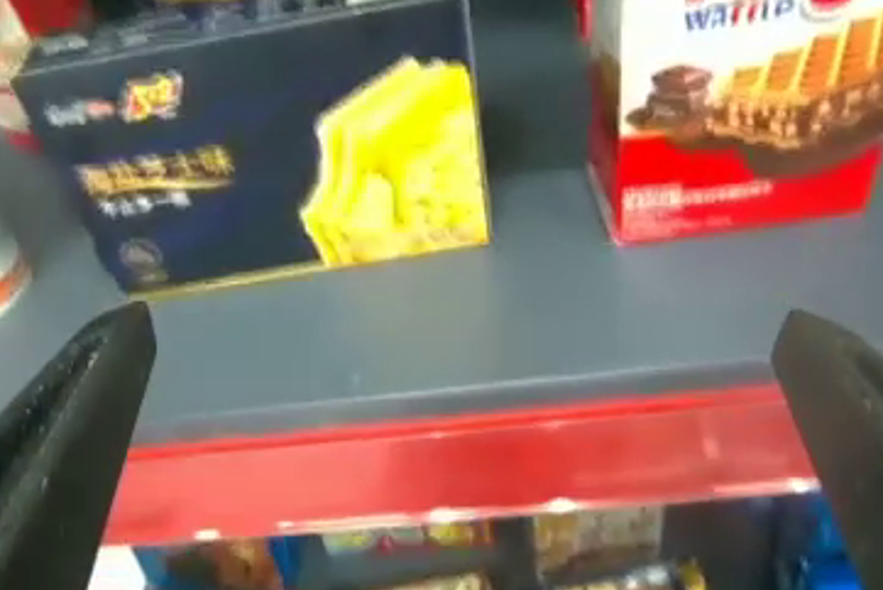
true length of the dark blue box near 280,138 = 16 cm
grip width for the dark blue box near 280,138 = 11 cm
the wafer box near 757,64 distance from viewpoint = 27 cm
